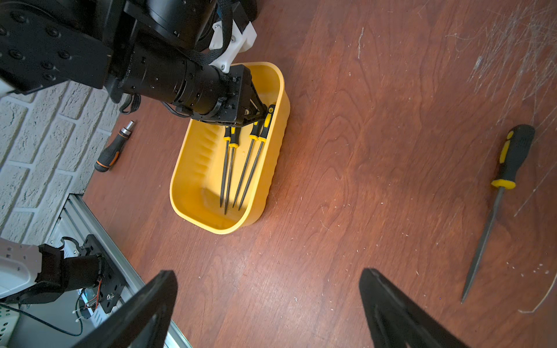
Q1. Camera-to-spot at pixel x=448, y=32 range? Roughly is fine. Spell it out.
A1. Twenty-five centimetres

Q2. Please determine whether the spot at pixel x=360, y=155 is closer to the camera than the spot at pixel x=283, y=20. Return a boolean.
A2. True

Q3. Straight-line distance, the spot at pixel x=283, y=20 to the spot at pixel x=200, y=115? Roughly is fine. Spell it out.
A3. Twenty-six centimetres

